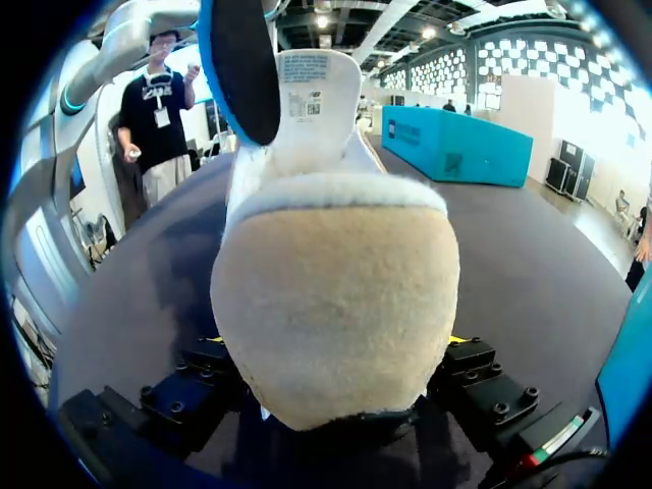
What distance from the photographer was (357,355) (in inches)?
1.84

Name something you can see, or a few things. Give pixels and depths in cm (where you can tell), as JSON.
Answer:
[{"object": "insole", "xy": [243, 60]}, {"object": "raised tongue", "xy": [311, 91], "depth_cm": 11.5}]

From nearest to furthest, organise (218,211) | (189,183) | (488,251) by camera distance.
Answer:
(488,251) < (218,211) < (189,183)

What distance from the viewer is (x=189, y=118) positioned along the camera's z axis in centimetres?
274.5

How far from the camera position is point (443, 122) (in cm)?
29.5

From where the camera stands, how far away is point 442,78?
4060 millimetres

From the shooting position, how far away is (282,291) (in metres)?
0.044

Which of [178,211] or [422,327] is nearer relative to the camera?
[422,327]

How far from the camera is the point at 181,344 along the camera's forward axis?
12.2cm

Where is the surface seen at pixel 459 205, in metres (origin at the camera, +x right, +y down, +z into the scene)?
(0.184, -0.070, 0.289)

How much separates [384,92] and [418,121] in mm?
5458

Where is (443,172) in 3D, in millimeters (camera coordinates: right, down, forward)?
(197, -148, 356)

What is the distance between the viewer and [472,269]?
0.181 meters

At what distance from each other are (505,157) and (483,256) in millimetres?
332

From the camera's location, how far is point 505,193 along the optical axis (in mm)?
348

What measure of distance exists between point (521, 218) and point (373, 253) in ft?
1.226

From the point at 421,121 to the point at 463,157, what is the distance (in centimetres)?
11.2

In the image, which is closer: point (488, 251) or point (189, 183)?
point (488, 251)
